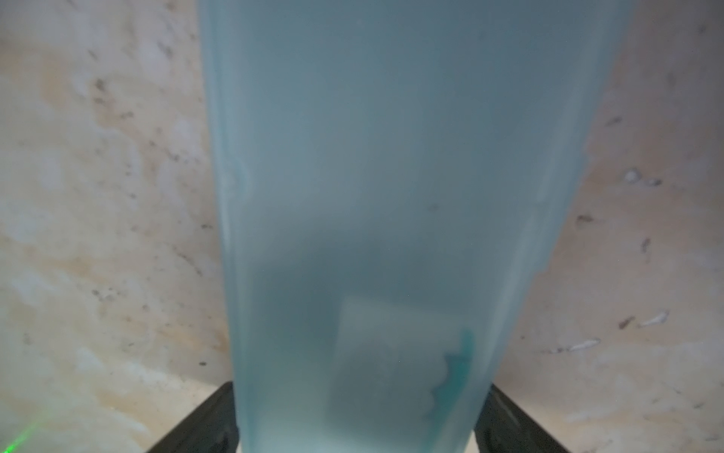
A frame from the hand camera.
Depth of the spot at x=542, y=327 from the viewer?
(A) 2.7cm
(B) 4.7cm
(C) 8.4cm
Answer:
C
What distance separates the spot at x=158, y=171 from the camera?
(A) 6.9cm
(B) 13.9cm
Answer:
A
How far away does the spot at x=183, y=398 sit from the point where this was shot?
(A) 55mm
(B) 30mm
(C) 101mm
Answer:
C
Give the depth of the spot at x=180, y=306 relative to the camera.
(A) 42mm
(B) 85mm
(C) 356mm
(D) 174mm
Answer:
B
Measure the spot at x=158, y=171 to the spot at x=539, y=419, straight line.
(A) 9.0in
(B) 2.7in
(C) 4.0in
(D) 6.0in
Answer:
D
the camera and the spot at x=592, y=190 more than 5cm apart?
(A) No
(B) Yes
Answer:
B
